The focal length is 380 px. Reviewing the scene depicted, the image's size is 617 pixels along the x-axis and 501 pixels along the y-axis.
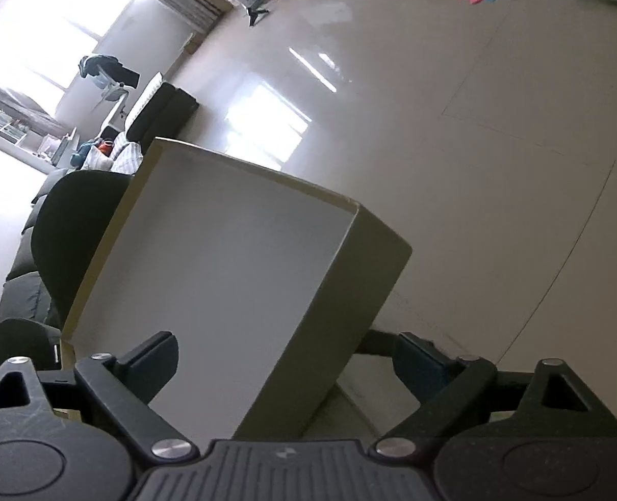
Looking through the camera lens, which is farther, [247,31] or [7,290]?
[247,31]

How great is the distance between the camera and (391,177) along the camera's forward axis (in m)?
1.124

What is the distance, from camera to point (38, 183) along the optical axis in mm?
2737

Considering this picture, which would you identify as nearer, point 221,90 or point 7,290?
point 7,290

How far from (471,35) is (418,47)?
226 mm

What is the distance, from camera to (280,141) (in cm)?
166.1

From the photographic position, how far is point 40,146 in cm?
328.6

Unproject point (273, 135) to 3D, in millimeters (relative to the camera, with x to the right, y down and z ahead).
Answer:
(-162, -540, 1734)

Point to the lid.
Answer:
(231, 272)

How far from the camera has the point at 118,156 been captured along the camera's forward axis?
2.379m

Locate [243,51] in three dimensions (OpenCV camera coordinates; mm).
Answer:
(-474, -1521, 2606)

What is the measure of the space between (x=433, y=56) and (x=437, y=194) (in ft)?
1.972

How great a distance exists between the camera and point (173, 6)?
11.859 feet

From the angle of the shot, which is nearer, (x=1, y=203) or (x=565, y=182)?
(x=565, y=182)

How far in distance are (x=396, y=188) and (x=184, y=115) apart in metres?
2.221

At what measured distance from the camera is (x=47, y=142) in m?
3.384

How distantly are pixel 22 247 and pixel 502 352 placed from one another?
219.2cm

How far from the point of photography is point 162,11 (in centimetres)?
368.5
